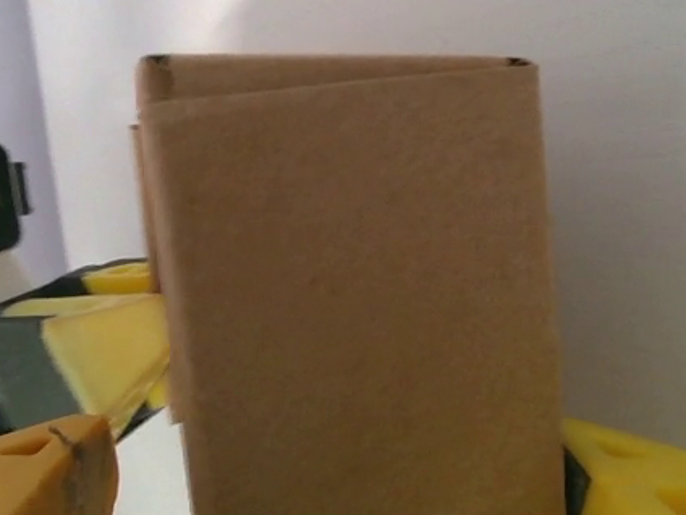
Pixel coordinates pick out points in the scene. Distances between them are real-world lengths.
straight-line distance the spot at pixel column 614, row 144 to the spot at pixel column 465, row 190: 4.5 cm.
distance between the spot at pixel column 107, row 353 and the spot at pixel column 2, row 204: 10.9 cm.
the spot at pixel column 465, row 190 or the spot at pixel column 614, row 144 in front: The spot at pixel column 465, row 190.
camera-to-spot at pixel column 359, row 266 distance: 6.8 cm.
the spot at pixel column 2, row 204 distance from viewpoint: 23.3 cm.
